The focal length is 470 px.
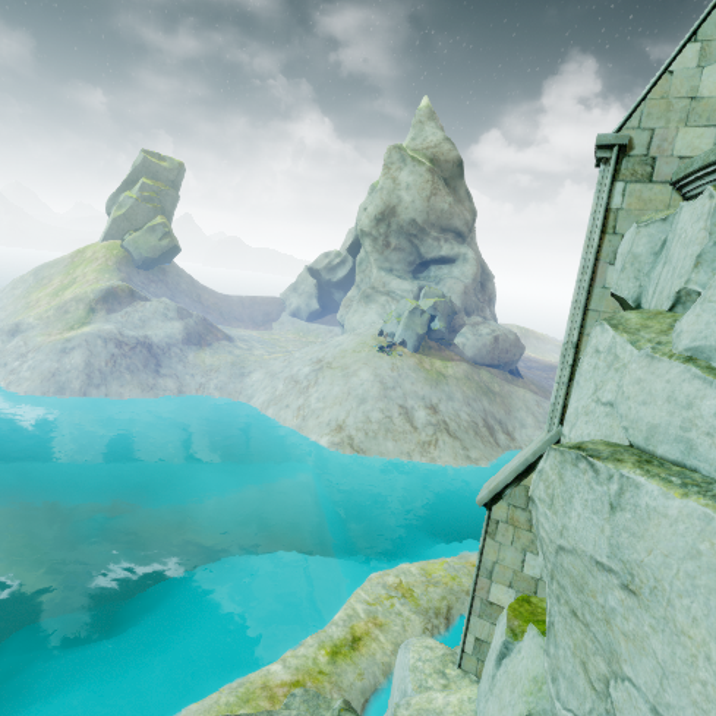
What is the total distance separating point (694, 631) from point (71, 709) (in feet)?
60.0

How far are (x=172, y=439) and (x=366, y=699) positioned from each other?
25.4m

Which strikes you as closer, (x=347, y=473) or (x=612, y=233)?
(x=612, y=233)

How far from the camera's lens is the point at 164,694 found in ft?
48.6

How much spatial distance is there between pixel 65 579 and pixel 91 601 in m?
3.18

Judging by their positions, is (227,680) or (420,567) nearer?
(227,680)

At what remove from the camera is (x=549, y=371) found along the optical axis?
61132 millimetres

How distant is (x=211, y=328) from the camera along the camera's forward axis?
51.2m

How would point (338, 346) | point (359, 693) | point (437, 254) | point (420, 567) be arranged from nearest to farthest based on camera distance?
point (359, 693) → point (420, 567) → point (338, 346) → point (437, 254)

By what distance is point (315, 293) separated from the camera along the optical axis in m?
67.8

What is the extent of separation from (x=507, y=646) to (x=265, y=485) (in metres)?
27.3

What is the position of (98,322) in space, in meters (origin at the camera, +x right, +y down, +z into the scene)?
(-24.88, -3.37, 42.87)

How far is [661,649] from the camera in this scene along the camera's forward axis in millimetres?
1946

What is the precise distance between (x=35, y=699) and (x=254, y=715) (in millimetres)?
11123

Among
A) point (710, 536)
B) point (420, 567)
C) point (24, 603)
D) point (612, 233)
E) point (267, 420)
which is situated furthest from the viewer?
point (267, 420)

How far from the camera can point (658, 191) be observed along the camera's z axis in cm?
749

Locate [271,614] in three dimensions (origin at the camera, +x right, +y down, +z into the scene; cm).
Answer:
(-355, 1020, 1892)

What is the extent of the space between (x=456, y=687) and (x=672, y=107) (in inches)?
422

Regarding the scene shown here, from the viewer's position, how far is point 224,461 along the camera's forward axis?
35.0 meters

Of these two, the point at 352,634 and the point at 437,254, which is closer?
the point at 352,634

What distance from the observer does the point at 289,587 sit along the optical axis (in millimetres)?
20570

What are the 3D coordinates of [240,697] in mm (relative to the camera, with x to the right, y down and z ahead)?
(-3512, 9954, 13945)

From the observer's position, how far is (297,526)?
3034 centimetres
